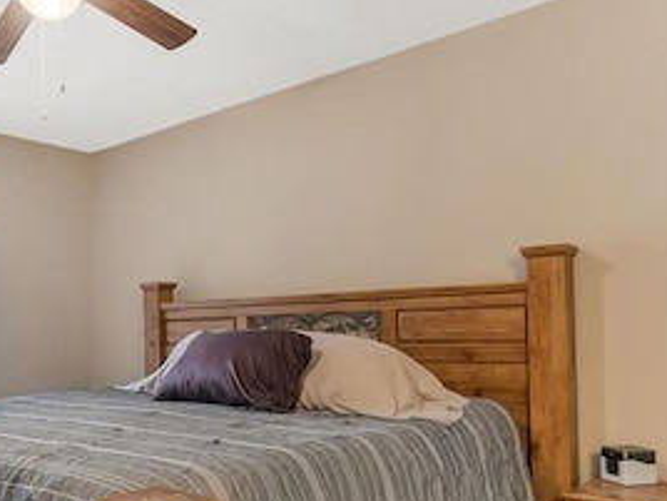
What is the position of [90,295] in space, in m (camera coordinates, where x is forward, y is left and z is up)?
(4.53, 1.69, -0.30)

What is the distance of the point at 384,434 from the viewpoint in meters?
2.07

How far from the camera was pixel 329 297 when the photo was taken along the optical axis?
3.33 m

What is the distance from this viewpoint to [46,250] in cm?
426

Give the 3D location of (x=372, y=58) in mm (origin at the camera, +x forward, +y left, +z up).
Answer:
(3459, -131, 874)

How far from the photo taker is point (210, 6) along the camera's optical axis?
272 centimetres

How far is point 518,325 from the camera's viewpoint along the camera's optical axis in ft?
9.50

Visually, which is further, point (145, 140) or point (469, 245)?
point (145, 140)

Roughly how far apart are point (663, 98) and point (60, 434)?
7.85ft

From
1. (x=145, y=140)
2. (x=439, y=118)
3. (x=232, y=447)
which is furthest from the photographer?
(x=145, y=140)

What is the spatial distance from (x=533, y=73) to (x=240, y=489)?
2.27m

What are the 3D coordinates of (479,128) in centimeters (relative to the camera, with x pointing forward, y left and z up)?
(320, -56, 49)

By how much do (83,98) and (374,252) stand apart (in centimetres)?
172

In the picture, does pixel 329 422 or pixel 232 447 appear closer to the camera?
pixel 232 447

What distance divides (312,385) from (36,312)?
236 centimetres

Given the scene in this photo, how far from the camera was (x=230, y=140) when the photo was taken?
13.1 feet

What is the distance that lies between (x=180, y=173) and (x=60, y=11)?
7.64ft

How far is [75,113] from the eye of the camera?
378 cm

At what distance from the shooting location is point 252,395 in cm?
262

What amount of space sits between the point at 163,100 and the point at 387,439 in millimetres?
2442

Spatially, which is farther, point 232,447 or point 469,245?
point 469,245

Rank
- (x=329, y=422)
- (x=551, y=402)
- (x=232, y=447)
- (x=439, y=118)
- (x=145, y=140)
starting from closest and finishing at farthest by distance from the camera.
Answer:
(x=232, y=447), (x=329, y=422), (x=551, y=402), (x=439, y=118), (x=145, y=140)

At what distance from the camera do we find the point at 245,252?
387cm
